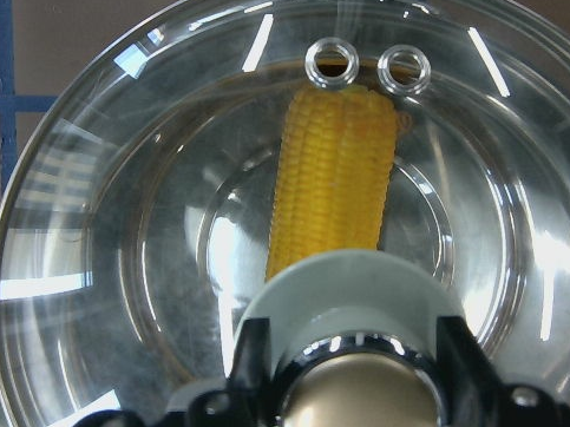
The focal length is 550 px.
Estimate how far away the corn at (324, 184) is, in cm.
24.8
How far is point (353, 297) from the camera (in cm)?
15.1
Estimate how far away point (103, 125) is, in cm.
18.6
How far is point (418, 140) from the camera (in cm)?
26.7
